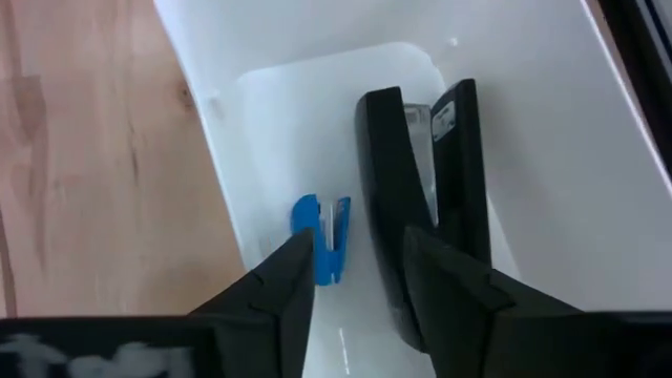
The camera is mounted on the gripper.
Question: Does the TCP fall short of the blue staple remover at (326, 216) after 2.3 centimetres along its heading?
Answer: yes

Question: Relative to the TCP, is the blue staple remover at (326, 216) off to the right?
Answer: no

